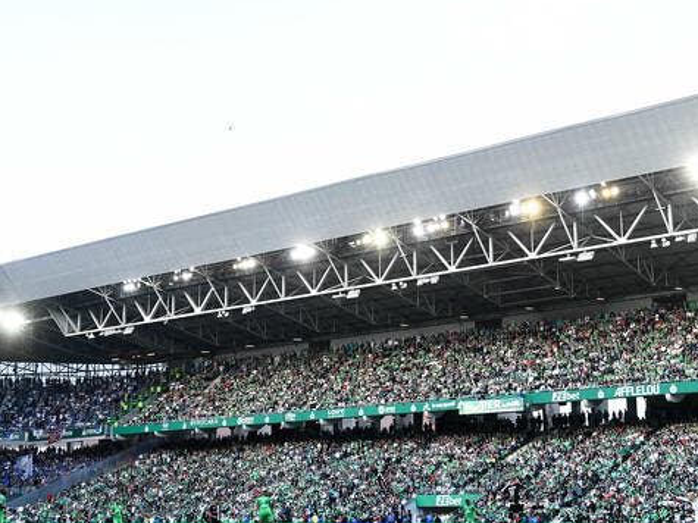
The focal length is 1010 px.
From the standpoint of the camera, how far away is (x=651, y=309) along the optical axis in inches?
2210

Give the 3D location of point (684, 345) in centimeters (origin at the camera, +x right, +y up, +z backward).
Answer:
(1681, -424, -5057)

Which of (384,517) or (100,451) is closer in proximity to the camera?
(384,517)

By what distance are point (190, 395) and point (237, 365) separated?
189 inches

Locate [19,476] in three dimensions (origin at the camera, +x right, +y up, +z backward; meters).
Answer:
(-23.32, -15.26, -71.94)

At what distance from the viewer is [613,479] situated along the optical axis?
154 ft

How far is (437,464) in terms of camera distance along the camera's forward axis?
2163 inches

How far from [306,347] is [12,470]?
23049 millimetres

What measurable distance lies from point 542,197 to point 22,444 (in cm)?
5153

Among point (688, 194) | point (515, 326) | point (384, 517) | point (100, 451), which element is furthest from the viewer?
point (100, 451)

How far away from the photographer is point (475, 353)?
5995 cm

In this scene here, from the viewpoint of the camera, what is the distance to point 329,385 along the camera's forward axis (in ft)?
211

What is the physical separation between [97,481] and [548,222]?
124 ft

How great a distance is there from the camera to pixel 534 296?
5948cm

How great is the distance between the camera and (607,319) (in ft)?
186

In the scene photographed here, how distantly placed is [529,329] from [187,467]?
24.4m

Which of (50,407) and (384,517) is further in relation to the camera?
(50,407)

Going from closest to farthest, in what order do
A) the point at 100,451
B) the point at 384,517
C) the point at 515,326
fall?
1. the point at 384,517
2. the point at 515,326
3. the point at 100,451

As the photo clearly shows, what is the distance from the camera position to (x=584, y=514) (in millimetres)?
45472

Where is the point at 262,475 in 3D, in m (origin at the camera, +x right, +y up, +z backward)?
(-5.30, -13.07, -61.86)

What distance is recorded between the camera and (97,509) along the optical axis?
65.2 metres

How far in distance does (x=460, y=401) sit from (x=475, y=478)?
4.55 metres
